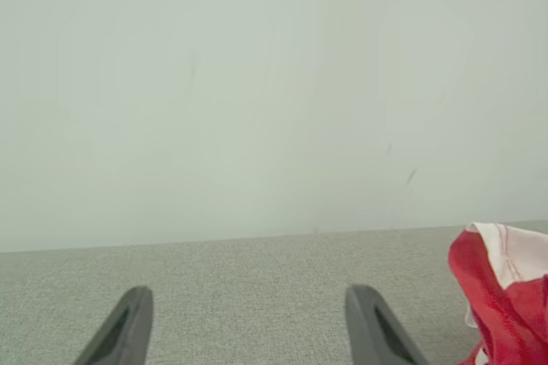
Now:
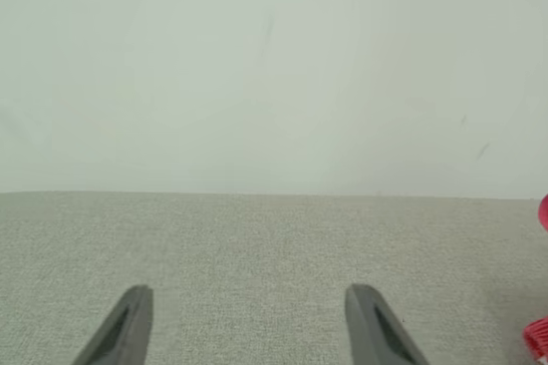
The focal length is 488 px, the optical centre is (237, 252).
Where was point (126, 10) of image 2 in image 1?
[42, 64]
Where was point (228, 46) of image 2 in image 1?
[150, 94]
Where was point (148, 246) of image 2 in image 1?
[72, 314]
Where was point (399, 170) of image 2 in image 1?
[329, 203]
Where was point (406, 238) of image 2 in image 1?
[332, 282]
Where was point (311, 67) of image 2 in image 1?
[234, 110]
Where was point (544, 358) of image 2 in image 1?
out of view
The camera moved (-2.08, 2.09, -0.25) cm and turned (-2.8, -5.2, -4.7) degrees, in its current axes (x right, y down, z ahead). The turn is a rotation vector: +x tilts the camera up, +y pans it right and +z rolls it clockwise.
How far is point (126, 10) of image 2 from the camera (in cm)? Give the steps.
In image 1: (42, 64)
Lens distortion: small
Corrected for the turn = (42, 64) rotated by (2.8, 5.2, 4.7) degrees = (105, 29)
Disparity in x = 105 - 126 = -21 px
Pixels from centre = 105 - 237 = -132 px
Depth = (focal length · move right - pixels from centre · move ahead) / disparity = (488 · (-2.08) - (-132) · (-0.25)) / (-21) = (-1015.04 - 33) / (-21) = -1048.04 / (-21) = 49.9 cm
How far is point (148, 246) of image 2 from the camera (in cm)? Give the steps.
In image 1: (72, 314)
Lens distortion: small
Corrected for the turn = (72, 314) rotated by (2.8, 5.2, 4.7) degrees = (117, 277)
Disparity in x = 117 - 148 = -31 px
Pixels from centre = 117 - 237 = -120 px
Depth = (focal length · move right - pixels from centre · move ahead) / disparity = (488 · (-2.08) - (-120) · (-0.25)) / (-31) = (-1015.04 - 30) / (-31) = -1045.04 / (-31) = 33.7 cm
